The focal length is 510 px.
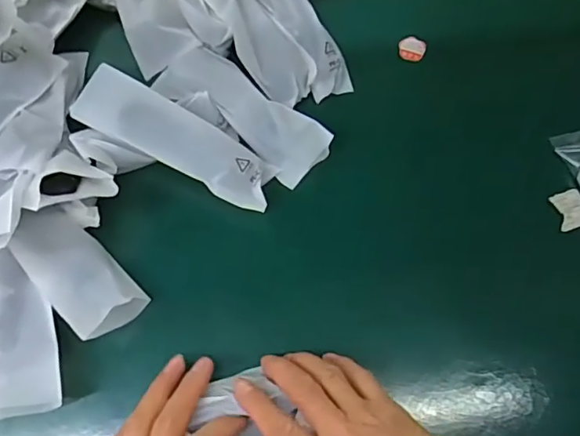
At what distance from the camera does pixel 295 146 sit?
0.40m

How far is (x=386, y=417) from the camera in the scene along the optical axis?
307 mm

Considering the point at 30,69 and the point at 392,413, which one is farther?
the point at 30,69

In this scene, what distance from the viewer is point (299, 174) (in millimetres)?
406

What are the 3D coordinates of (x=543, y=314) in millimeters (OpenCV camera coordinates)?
(228, 87, 462)

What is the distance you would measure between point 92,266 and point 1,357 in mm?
84

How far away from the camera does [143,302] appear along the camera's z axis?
376mm

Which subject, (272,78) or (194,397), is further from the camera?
(272,78)

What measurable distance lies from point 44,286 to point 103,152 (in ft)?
0.34

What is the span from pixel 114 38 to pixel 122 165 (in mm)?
139

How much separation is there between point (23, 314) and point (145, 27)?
243 mm

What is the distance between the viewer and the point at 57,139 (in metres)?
0.37

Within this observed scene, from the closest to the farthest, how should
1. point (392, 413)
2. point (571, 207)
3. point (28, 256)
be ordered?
point (392, 413) → point (28, 256) → point (571, 207)

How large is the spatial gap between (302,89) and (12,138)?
0.719 ft

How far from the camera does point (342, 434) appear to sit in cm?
29.5

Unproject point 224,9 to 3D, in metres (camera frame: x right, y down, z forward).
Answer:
(-0.054, -0.172, 0.424)

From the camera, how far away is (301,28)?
0.43 meters

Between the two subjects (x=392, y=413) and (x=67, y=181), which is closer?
(x=392, y=413)

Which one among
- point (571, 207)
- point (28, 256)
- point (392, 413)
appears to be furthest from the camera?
point (571, 207)

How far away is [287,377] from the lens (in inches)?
12.89

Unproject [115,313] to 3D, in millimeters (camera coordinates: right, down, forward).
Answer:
(-120, 66, 353)

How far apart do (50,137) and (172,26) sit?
13.8 centimetres

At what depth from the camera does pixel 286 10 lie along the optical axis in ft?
1.45
